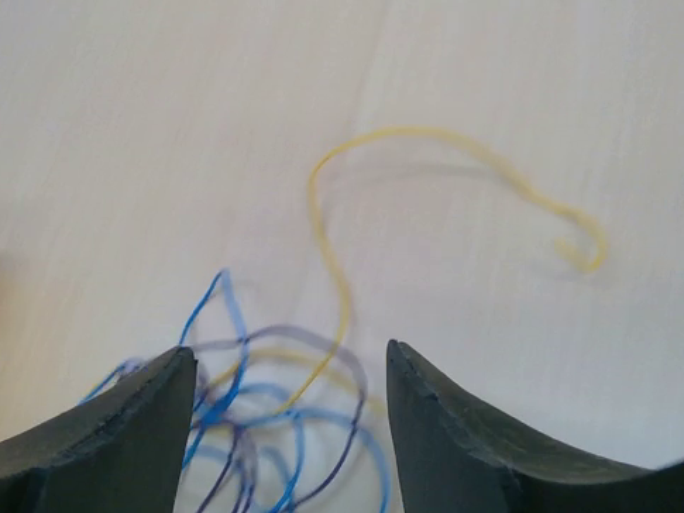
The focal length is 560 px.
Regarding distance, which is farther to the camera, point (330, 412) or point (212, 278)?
point (212, 278)

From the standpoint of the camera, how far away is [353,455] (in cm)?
23.0

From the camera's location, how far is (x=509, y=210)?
25.2 centimetres

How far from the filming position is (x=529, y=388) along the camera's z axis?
0.224 metres

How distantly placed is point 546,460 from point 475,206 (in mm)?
193

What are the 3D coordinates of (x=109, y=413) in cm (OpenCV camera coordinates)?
(-4.0, 2.7, 9.2)

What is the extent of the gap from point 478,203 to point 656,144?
0.253 feet

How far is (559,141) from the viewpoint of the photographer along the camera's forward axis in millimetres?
258

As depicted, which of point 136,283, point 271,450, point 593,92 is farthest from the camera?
point 136,283

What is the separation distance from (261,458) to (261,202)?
12.5 centimetres

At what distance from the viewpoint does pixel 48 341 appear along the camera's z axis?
11.28 inches

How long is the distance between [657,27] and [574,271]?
124mm

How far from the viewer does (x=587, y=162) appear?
251 millimetres

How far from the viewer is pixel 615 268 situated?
233 mm

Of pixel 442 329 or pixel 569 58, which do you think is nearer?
pixel 442 329

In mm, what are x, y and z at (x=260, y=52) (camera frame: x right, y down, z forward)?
(-47, -115, 319)

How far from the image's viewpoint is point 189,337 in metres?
0.268
